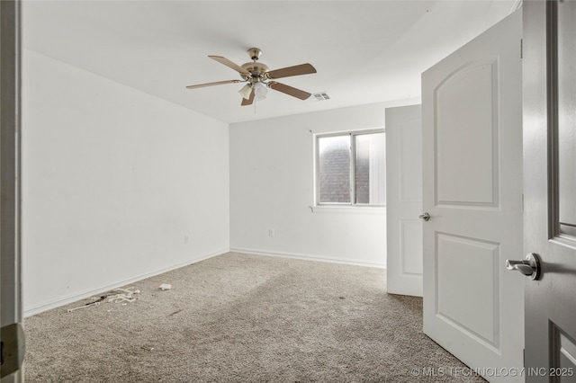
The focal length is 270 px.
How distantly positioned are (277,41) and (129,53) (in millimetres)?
1402

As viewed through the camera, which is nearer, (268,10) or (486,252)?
(486,252)

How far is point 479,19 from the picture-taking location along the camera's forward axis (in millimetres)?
2076

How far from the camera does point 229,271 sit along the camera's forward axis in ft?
12.6

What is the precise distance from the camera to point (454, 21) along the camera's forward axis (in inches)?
82.7

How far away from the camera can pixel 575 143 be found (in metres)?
0.59

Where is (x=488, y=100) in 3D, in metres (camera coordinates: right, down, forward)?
(1.14, -0.52, 1.56)

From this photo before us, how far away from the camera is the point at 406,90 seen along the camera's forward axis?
11.7 ft

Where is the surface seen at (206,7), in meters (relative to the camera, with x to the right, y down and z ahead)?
(-0.57, -1.30, 1.94)

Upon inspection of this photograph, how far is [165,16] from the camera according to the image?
203cm

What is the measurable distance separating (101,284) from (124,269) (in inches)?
11.5

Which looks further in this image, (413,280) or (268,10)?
(413,280)

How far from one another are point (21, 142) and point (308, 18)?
2149mm

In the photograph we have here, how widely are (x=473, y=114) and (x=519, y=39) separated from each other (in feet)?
1.34

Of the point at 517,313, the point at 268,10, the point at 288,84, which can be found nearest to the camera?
the point at 517,313

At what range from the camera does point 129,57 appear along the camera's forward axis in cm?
263

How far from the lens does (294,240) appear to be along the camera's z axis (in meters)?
4.61

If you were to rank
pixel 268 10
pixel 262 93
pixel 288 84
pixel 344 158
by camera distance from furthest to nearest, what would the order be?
1. pixel 344 158
2. pixel 288 84
3. pixel 262 93
4. pixel 268 10

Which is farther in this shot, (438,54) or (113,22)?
(438,54)

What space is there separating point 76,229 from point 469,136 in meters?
3.57

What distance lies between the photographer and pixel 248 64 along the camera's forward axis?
242 centimetres

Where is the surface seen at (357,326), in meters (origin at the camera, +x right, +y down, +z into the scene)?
(0.56, 1.10, 2.22)

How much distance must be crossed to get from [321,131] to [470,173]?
2953 mm
